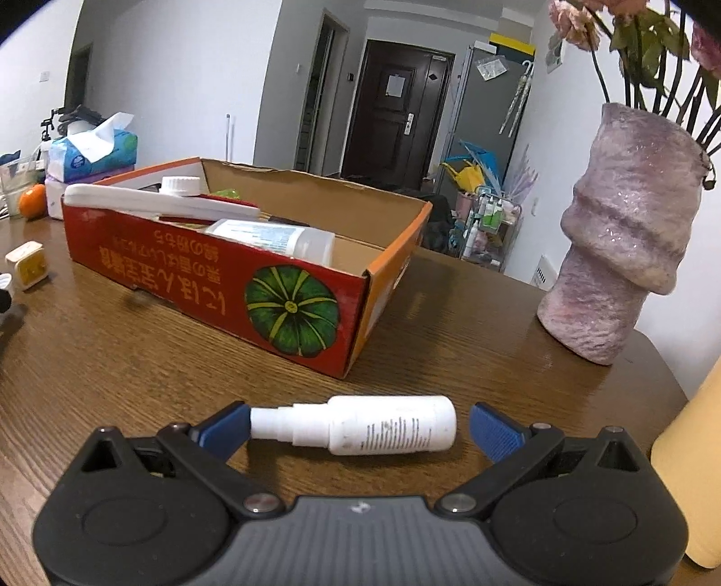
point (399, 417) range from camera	13.3 centimeters
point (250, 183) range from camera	38.8 centimeters
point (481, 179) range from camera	207.5 centimeters
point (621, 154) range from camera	18.6 centimeters
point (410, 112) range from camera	368.0 centimeters
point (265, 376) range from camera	18.8 centimeters
